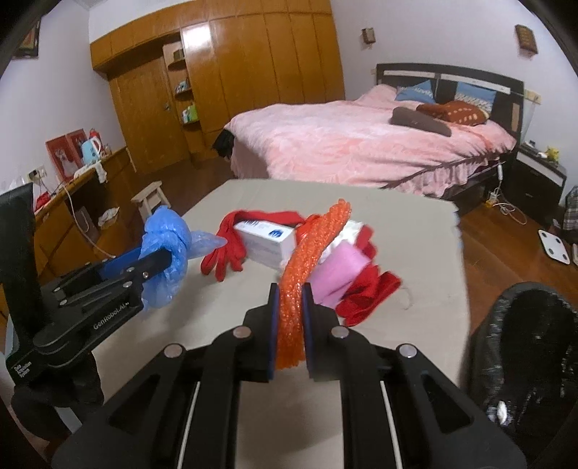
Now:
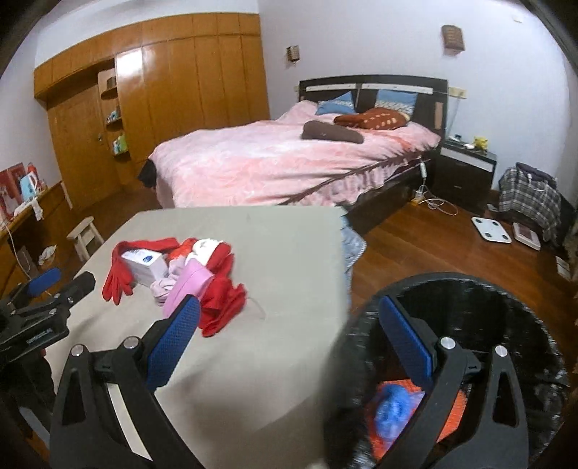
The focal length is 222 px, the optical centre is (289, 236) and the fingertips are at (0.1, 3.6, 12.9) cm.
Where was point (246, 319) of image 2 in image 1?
[389, 309]
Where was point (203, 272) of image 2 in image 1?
[360, 256]
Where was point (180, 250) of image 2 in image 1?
[307, 227]
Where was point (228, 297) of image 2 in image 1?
[384, 285]
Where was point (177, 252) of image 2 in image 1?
[305, 229]
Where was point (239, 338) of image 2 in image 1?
[388, 330]
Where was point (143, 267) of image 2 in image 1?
[270, 243]
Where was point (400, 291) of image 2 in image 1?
[516, 295]
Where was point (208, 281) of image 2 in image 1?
[365, 266]
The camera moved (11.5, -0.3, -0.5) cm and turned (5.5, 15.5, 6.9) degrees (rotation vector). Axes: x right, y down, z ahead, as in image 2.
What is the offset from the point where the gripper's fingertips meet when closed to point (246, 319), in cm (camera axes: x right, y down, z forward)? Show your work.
Same point in image 1: (389, 309)
Lens distortion: too large to triangulate
Estimated depth ≈ 25.2 cm
Right of the camera ≈ -5.3 cm
Down from the camera ≈ 10.0 cm
Offset = (right, down, depth) - fingertips = (-5.3, 10.0, 25.2) - (0.1, 3.6, 12.9) = (-5.4, 6.4, 12.3) cm
Between the fingers? no
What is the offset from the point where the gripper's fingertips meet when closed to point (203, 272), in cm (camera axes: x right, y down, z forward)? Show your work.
Same point in image 1: (360, 256)
Lens distortion: too large to triangulate
Estimated depth ≈ 24.0 cm
Right of the camera ≈ -10.0 cm
Down from the camera ≈ 4.1 cm
Offset = (right, down, depth) - fingertips = (-10.0, 4.1, 24.0) - (0.1, 3.6, 12.9) = (-10.1, 0.5, 11.1) cm
Between the fingers? no
